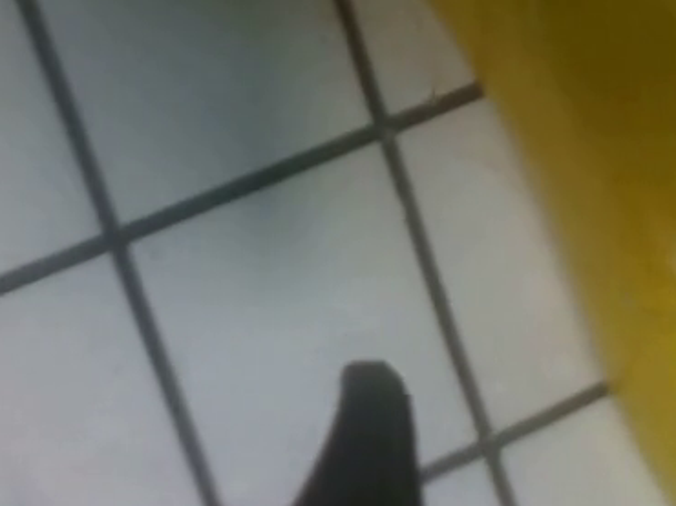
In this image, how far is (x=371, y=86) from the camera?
167 mm

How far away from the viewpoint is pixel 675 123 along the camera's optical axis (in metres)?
0.144

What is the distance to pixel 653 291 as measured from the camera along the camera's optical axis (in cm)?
15.2

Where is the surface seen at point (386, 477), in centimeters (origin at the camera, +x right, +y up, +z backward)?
(0.4, -1.8, -9.0)

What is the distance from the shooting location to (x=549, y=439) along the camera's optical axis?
17.8 cm

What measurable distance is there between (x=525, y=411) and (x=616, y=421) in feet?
0.053

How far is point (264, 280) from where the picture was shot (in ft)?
0.537

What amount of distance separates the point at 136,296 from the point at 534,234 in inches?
2.48

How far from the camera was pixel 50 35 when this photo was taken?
0.500 ft

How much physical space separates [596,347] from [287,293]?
5.2 centimetres

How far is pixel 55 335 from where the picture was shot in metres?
0.155

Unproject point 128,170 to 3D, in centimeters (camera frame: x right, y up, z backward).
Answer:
(-3.0, 1.2, -15.7)

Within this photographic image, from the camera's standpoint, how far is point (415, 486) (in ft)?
0.293

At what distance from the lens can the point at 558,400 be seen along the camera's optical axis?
0.178 metres

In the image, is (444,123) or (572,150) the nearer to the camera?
(572,150)

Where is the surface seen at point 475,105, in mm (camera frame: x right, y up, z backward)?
(21, 23, -172)

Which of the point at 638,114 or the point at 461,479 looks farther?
the point at 461,479

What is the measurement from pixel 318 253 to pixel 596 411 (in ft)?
0.174

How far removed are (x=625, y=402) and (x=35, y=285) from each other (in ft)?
0.295

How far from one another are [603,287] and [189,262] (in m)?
0.059
